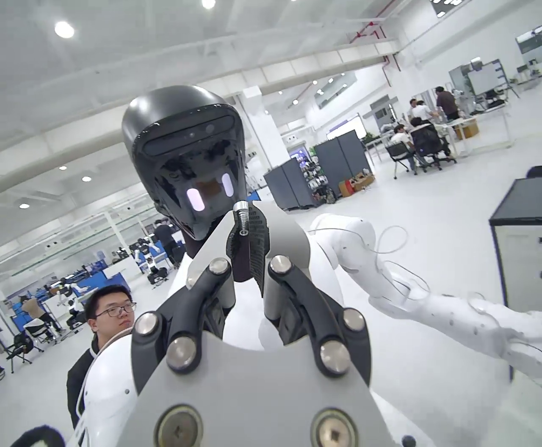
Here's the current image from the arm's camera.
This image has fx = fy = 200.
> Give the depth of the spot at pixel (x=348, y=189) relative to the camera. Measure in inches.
161.3
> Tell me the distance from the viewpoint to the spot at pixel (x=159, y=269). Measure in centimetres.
427.8
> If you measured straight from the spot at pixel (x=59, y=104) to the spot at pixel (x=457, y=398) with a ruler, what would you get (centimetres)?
587.0
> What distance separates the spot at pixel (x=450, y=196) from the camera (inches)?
108.8
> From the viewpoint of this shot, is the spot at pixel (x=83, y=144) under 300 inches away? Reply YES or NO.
YES.
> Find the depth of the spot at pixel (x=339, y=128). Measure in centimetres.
606.2
